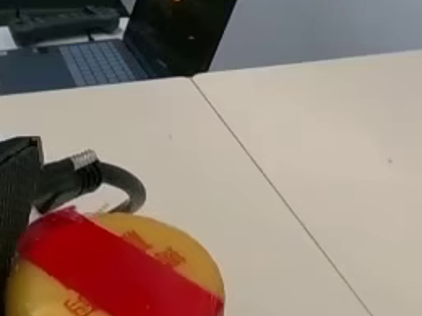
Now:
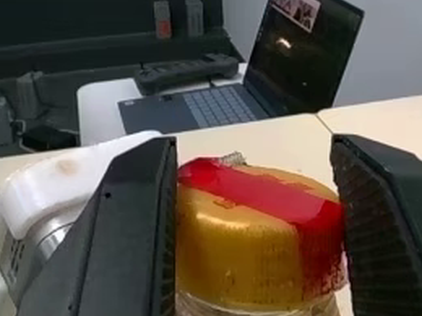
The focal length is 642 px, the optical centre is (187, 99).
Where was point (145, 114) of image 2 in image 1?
[18, 66]
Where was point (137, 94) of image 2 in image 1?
[11, 45]
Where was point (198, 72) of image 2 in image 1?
[77, 24]
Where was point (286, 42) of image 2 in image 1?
[168, 0]
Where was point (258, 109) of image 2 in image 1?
[137, 67]
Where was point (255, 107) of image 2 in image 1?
[134, 65]
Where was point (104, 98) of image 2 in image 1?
out of view
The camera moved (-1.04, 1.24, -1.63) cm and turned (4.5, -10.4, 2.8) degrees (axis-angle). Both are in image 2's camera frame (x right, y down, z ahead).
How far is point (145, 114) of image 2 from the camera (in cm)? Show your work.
Match in image 1: (18, 66)
Lens distortion: small
Without the rotation = (18, 66) rotated by (-4.5, 10.4, -2.8) degrees = (138, 122)
Shift in y = 122 - 114 = 8 px, too small to triangulate
Estimated depth ≈ 109.6 cm
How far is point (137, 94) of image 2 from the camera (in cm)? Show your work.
Match in image 1: (11, 45)
Lens distortion: small
Without the rotation = (11, 45) rotated by (-4.5, 10.4, -2.8) degrees = (131, 102)
Shift in y = 102 - 94 = 8 px, too small to triangulate
Estimated depth ≈ 118.0 cm
